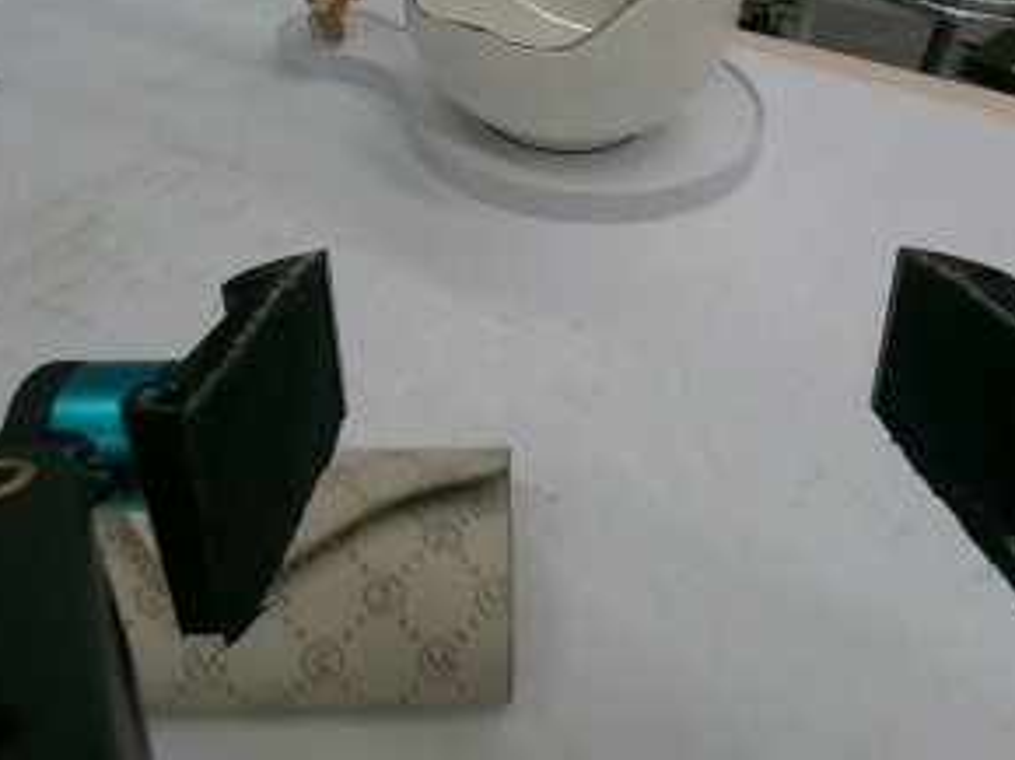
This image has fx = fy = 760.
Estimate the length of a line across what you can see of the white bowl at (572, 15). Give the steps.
Physical size: about 12.0 cm
Edges: (411, 35), (729, 35)
Size in the image = 729 - 411 = 318 px
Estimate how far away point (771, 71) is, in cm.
41.7
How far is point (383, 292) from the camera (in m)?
0.273
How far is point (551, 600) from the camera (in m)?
0.193
